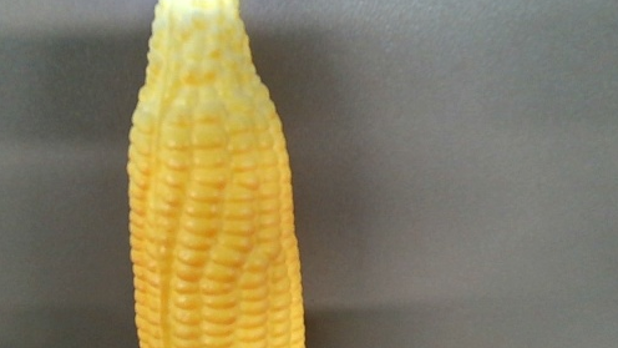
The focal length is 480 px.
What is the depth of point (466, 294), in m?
0.159
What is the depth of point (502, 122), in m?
0.138
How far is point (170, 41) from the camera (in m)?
0.106
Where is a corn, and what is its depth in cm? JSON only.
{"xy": [219, 308], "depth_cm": 11.7}
